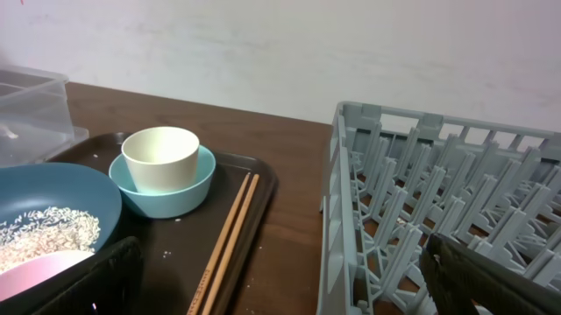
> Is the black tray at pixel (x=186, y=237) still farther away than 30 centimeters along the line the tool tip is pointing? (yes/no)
no
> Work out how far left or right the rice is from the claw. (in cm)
left: 22.6 centimeters
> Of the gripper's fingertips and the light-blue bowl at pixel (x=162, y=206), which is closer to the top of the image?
the light-blue bowl at pixel (x=162, y=206)
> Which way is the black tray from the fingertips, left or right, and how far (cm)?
left: 10.0 centimeters
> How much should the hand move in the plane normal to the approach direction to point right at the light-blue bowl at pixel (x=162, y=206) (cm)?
left: 12.7 centimeters; down: 10.7 centimeters
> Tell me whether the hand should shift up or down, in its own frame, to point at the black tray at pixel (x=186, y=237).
down
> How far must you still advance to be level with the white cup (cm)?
23.4 centimeters
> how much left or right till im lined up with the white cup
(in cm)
left: 13.9 centimeters
